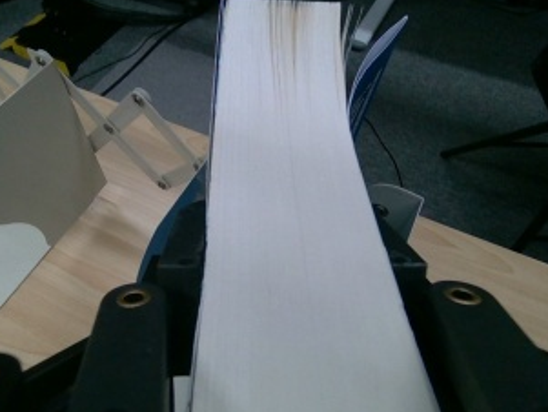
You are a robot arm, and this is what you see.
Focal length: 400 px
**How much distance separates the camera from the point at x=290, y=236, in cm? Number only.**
7.9

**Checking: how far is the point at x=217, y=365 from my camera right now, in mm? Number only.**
64

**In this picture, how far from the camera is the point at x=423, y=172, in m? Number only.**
1.218

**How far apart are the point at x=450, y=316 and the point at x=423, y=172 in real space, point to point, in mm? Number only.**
1230

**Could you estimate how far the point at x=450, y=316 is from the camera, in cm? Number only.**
6.6

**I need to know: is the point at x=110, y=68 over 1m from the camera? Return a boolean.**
true

